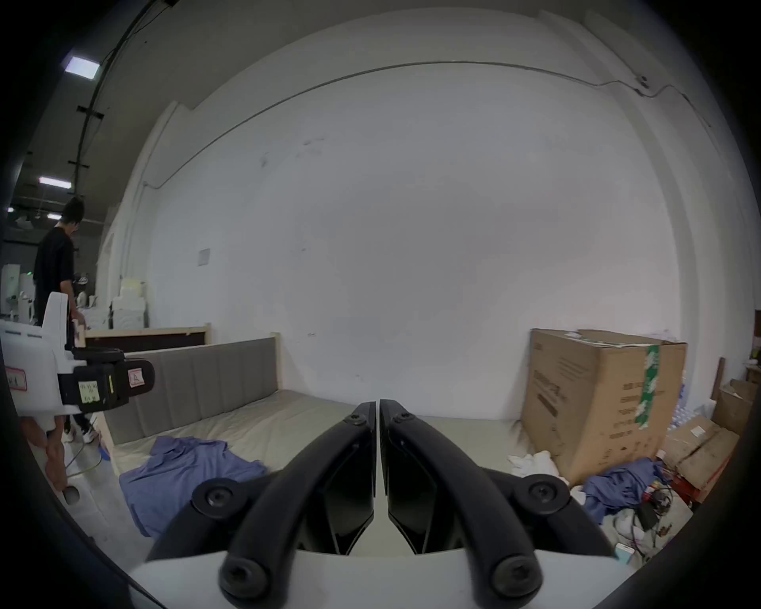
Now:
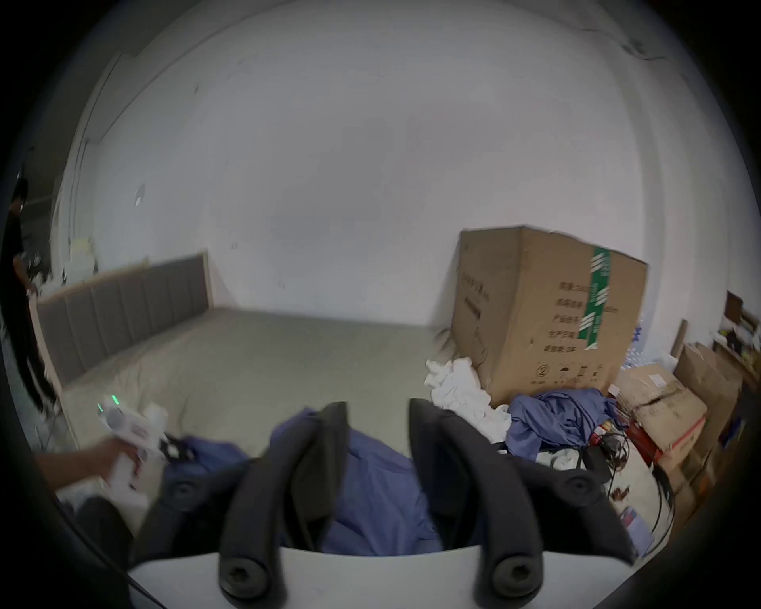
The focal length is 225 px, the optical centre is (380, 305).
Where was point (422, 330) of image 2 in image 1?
[497, 423]
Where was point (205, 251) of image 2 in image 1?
[278, 335]
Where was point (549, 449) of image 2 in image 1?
[611, 512]
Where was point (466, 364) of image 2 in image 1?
[546, 457]
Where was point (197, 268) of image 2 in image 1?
[270, 350]
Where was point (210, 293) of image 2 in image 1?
[280, 376]
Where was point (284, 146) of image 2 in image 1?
[364, 244]
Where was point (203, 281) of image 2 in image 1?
[274, 364]
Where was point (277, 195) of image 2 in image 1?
[358, 293]
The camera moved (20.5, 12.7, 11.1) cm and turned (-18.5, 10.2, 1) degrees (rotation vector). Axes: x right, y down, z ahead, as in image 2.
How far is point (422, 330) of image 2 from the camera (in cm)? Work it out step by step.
Same point in image 1: (497, 423)
Lens distortion: too large to triangulate
Depth ≈ 107.5 cm
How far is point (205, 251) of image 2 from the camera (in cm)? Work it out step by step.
Same point in image 1: (278, 335)
Lens distortion: too large to triangulate
Depth ≈ 115.0 cm
